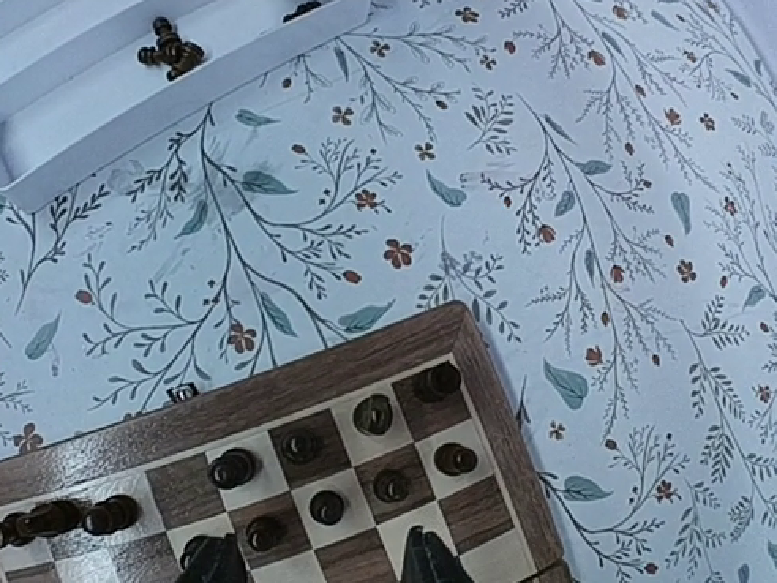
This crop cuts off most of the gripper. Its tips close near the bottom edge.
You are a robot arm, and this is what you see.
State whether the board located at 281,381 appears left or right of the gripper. Left
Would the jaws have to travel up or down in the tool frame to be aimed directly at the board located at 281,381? Down
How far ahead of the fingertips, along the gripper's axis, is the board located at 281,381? Approximately 14.1 centimeters
